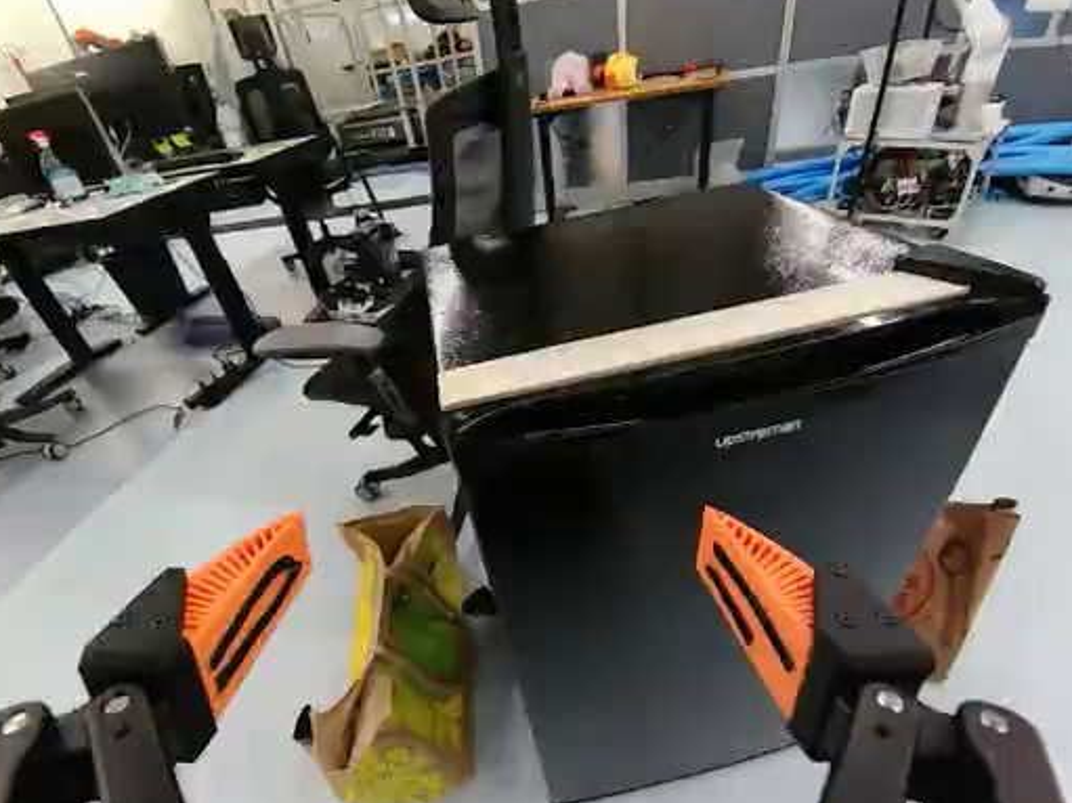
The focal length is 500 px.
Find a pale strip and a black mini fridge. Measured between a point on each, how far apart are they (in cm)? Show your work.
Pale strip: at (710, 332), depth ≈ 38.7 cm
Black mini fridge: at (657, 361), depth ≈ 36.8 cm
Gap in the image plane ≈ 5.3 cm
Depth gap = 38.7 - 36.8 = 1.9 cm
Distance = sqrt(gap in the image plane^2 + depth gap^2) = sqrt(5.3^2 + 1.9^2) = 5.6 cm
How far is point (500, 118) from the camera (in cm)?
78.8
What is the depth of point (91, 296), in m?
3.478
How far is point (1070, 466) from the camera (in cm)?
114.5
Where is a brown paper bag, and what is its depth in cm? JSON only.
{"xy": [947, 583], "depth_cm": 80.5}
